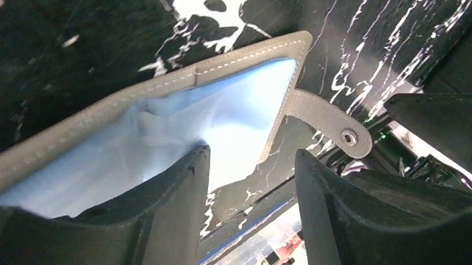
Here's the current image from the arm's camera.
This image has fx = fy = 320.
The lateral move that lines the hand up with the blue sleeve @ x=170, y=119 is 0.028 m left.
